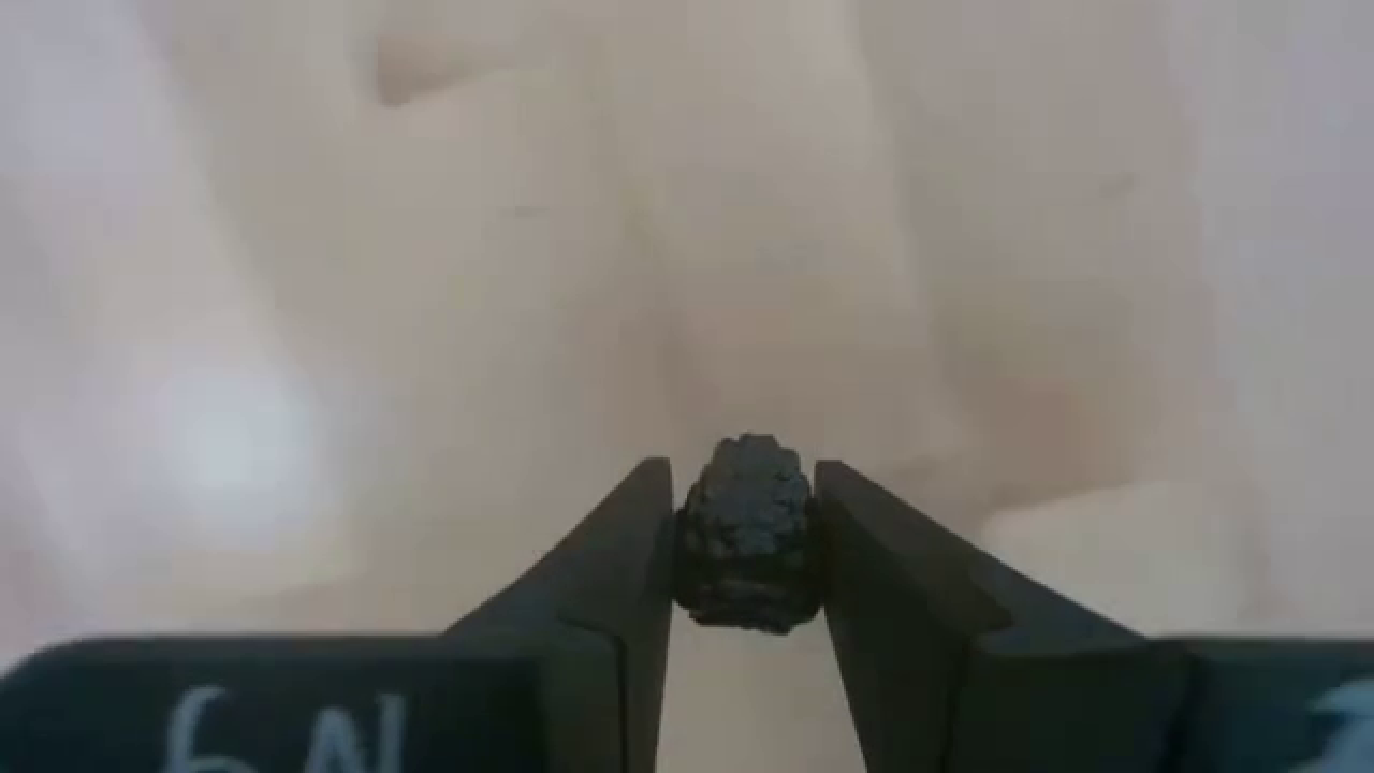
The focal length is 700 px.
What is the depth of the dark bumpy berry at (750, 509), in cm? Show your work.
True span ≈ 2.8 cm
Opposite edges: (744, 628), (754, 435)
Span in pixels = √((754 - 744)² + (628 - 435)²) = 193 px
Distance = focal length × true span / span in pixels = 700 × 2.8 / 193 = 10.2 cm
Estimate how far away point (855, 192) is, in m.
0.13
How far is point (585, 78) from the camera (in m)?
0.14
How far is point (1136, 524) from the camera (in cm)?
13.7
